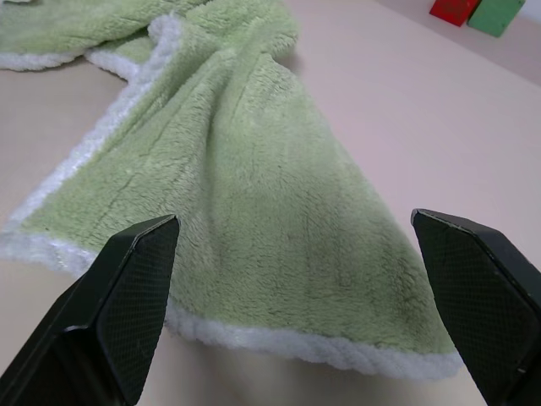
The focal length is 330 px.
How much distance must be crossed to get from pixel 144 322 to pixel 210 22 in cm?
18.3

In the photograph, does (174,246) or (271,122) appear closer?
(174,246)

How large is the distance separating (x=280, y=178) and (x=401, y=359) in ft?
0.266

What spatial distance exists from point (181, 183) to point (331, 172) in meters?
0.066

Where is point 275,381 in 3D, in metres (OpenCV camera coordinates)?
(0.003, 0.058, 0.108)

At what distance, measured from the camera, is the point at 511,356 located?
61mm

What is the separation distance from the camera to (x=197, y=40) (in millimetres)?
183

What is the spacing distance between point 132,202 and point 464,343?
0.105 metres

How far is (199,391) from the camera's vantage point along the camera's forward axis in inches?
4.16

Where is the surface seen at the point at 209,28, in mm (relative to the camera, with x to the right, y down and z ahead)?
(-34, -104, 197)

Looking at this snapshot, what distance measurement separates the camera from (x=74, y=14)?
0.703 feet

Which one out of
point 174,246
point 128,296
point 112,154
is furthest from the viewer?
point 112,154

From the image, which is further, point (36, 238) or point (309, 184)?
point (309, 184)

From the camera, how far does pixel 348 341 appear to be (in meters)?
0.108

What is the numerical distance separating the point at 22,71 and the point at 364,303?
22.2 cm

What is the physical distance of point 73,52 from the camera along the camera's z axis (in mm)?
199

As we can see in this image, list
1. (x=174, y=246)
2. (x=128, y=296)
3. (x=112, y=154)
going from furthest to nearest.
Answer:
(x=112, y=154) > (x=174, y=246) > (x=128, y=296)

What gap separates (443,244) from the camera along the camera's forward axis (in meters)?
0.086

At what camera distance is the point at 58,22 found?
211 mm

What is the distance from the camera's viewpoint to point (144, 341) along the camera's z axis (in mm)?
73

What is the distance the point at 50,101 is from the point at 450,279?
0.202 m

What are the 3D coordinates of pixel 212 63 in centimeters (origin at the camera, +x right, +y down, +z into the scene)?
(-2.9, -7.6, 18.1)
